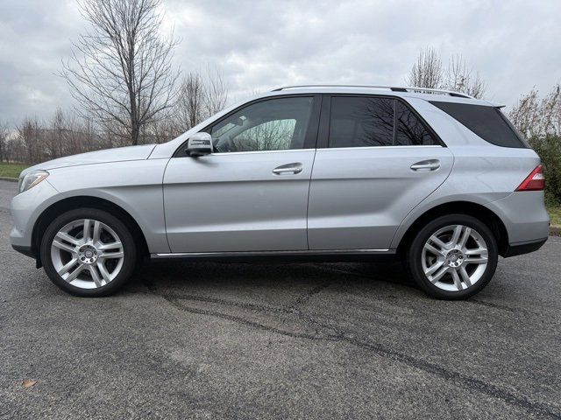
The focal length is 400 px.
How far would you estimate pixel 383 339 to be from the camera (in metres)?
2.76

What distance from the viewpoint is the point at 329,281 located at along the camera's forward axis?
401cm

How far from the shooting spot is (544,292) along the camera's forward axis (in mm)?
3871

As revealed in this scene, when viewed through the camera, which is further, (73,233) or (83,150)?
(83,150)

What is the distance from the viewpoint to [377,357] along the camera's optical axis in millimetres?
2521

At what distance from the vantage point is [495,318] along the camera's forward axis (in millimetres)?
3162

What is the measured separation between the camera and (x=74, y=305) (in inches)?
129

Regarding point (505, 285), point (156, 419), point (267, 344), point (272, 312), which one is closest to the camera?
point (156, 419)

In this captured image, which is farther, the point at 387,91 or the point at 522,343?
the point at 387,91

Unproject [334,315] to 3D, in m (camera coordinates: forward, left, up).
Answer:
(3.14, -0.43, -0.83)

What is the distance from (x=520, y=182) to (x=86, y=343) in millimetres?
3599

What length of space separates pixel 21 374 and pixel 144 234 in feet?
4.49

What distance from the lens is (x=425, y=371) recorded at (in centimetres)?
237

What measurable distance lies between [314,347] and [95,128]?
16.9 meters

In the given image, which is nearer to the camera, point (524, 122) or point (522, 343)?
point (522, 343)

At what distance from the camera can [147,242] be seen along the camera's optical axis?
341 cm

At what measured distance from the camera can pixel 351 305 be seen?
3.36 metres

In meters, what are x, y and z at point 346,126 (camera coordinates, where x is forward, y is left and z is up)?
(3.49, -0.58, 0.73)

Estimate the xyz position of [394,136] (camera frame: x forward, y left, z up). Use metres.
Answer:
(3.49, -1.00, 0.65)

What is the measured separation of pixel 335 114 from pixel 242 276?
6.11 feet

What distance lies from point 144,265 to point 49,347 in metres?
1.91

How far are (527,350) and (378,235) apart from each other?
1.33 metres

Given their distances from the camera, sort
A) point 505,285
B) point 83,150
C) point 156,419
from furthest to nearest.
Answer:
point 83,150, point 505,285, point 156,419
